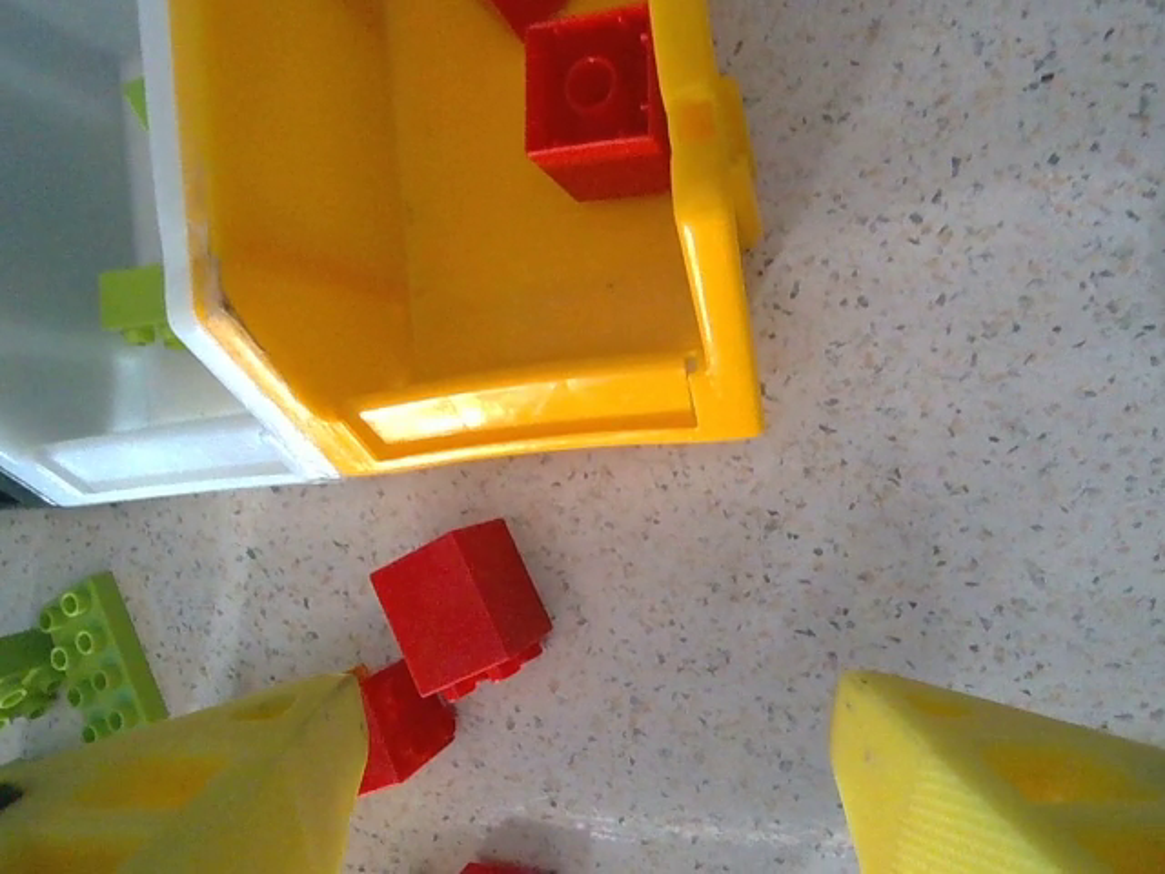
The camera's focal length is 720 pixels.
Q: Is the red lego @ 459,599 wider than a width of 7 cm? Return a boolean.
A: False
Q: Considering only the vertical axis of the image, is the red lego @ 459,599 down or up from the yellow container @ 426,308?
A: Down.
